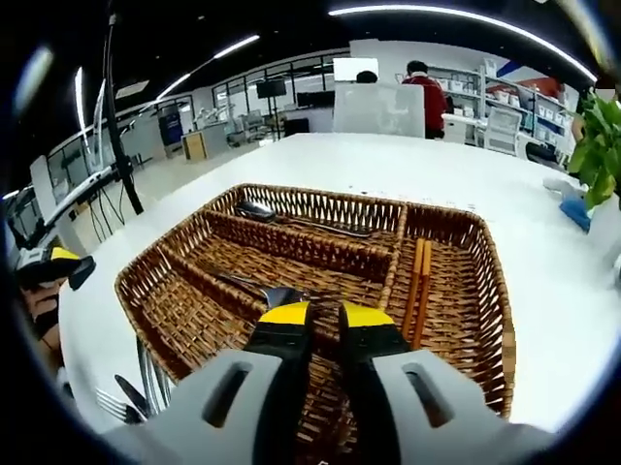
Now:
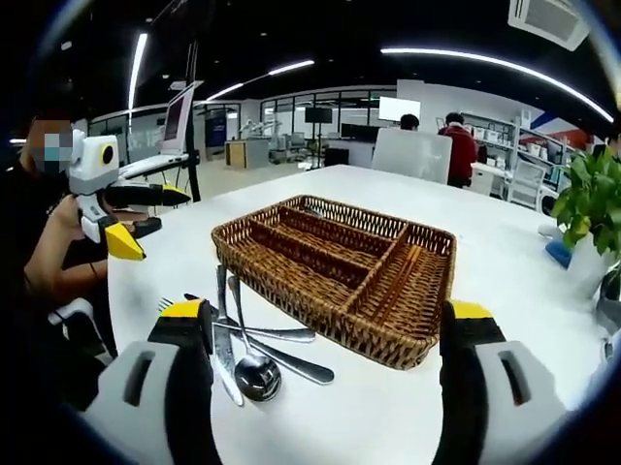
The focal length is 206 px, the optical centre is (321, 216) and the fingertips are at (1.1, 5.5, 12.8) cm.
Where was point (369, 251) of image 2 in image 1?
[349, 269]
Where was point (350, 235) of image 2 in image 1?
[313, 247]
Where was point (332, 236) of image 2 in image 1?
[284, 250]
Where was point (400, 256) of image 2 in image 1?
[402, 266]
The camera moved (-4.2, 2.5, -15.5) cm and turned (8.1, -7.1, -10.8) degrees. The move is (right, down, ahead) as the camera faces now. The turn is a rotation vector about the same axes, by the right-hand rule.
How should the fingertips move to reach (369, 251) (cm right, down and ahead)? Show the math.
In image 1: (349, 269)
Lens distortion: small
With the camera's turn undone = (349, 269) rotated by (-8.1, 7.1, 10.8) degrees = (363, 310)
Disparity in y = 310 - 251 = 59 px
Pixels from centre = 310 - 216 = 94 px
Depth = (focal length * move down - pixels from centre * move ahead) / disparity = (206 * 2.5 - 94 * (-15.5)) / 59 = (515 - (-1457)) / 59 = 1972 / 59 = 33.4 cm
Right of the camera: about 8.0 cm
Down from the camera: about 5.8 cm
From the fingertips = (right, down, depth) - fingertips = (8.0, 5.8, 33.4) - (1.1, 5.5, 12.8) = (6.9, 0.3, 20.6) cm
If I closed now, would that point be between the fingertips? no
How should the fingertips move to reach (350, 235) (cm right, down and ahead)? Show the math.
In image 1: (313, 247)
Lens distortion: small
With the camera's turn undone = (313, 247) rotated by (-8.1, 7.1, 10.8) degrees = (330, 278)
Disparity in y = 278 - 235 = 43 px
Pixels from centre = 278 - 216 = 62 px
Depth = (focal length * move down - pixels from centre * move ahead) / disparity = (206 * 2.5 - 62 * (-15.5)) / 43 = (515 - (-961)) / 43 = 1476 / 43 = 34.3 cm
Right of the camera = (x - centre x) * depth / focal length = (350 - 321) * 34.3 / 206 = 4.8 cm
Down from the camera = (y - centre y) * depth / focal length = (235 - 216) * 34.3 / 206 = 3.2 cm
From the fingertips = (right, down, depth) - fingertips = (4.8, 3.2, 34.3) - (1.1, 5.5, 12.8) = (3.7, -2.3, 21.5) cm
If I closed now, would that point be between the fingertips? no
